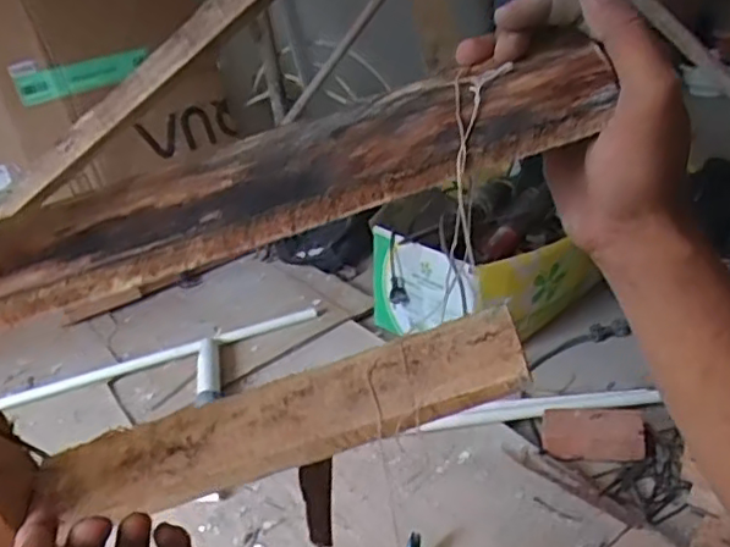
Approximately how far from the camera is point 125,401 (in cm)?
141.9

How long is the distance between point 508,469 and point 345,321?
0.531 meters

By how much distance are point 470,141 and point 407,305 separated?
1098 mm

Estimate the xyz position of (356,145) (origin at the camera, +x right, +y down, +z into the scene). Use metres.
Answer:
(-0.003, -0.056, 0.321)

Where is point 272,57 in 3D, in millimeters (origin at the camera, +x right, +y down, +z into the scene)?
(-225, -529, 1798)

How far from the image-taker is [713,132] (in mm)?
1295

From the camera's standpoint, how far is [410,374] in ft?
1.441

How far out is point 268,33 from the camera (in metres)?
1.729

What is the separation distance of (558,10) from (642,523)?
2.865ft

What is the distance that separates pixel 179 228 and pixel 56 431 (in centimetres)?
120.2

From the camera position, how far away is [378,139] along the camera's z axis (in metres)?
0.320

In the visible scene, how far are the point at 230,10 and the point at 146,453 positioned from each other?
67.4 centimetres

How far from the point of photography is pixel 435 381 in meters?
0.428

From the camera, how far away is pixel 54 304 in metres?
0.325

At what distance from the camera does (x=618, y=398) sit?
3.889ft

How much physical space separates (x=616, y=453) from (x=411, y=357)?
77.1cm

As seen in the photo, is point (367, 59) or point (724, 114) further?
point (367, 59)

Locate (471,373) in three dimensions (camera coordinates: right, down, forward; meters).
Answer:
(0.063, 0.059, 0.421)

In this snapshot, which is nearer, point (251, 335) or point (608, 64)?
point (608, 64)

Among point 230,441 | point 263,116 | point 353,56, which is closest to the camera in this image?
point 230,441

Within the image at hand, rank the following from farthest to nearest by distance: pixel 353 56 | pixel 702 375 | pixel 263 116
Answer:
pixel 263 116 > pixel 353 56 > pixel 702 375

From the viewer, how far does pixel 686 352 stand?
0.338m
